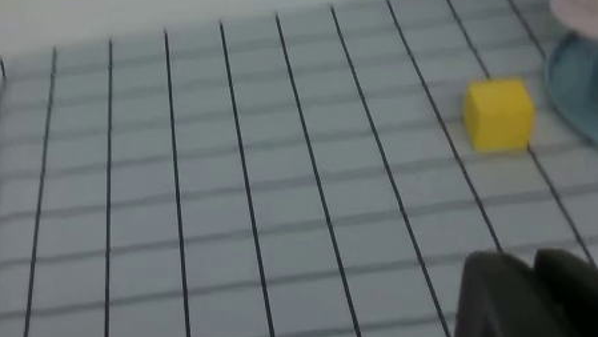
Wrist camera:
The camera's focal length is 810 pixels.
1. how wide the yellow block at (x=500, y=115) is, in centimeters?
4.9 centimeters.
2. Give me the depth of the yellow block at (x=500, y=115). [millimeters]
595 millimeters.
